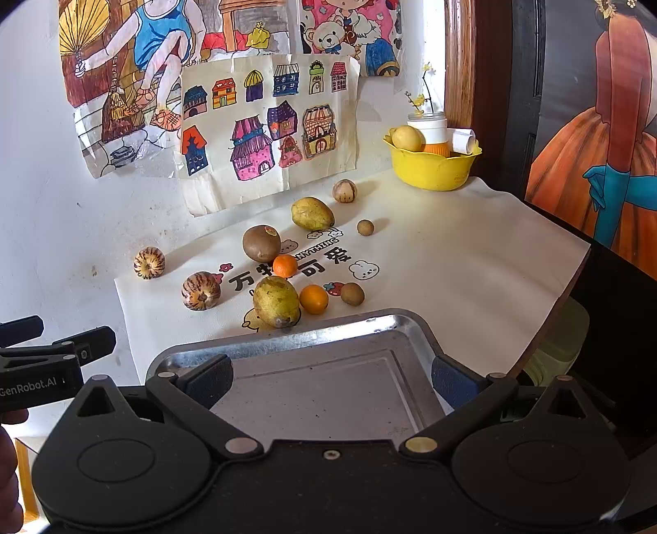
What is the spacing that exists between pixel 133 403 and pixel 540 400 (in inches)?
4.54

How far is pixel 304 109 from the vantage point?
0.50m

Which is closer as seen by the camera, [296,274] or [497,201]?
[296,274]

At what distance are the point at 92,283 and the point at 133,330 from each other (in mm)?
174

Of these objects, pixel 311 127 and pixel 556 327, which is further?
pixel 556 327

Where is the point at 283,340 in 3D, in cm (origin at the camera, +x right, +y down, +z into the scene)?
(-5.1, 5.9, 31.3)

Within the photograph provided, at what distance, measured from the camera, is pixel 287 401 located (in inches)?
10.80

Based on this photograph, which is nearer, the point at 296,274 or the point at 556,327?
the point at 296,274

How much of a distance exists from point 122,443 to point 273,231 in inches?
16.04

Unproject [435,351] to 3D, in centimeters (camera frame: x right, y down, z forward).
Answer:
(10.4, 6.7, 29.1)

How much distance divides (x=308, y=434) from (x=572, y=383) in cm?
22.7

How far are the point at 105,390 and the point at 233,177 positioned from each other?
0.49 metres

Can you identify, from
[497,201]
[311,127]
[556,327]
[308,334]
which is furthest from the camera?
[556,327]

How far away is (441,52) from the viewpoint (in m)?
0.53

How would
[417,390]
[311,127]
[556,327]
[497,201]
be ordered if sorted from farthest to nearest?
[556,327]
[497,201]
[311,127]
[417,390]

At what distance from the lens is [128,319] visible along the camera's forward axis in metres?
0.37

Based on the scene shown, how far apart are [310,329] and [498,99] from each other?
0.75m

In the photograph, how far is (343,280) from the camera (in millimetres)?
416

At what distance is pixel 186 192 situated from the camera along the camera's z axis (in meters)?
0.46

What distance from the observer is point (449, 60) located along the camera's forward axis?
52.5cm

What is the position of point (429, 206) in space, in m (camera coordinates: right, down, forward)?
(0.188, -0.148, 0.559)

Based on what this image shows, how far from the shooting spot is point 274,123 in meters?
0.48

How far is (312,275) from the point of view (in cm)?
42.5
